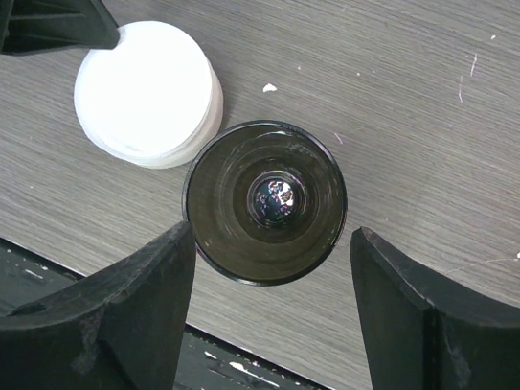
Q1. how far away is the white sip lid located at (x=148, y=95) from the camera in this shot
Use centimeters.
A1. 26.3 cm

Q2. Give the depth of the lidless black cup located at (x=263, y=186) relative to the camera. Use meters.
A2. 0.234 m

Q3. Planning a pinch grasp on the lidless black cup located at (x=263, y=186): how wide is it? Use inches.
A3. 3.4 in

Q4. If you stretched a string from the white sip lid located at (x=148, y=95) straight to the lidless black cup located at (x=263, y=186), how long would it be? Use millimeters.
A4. 98 mm

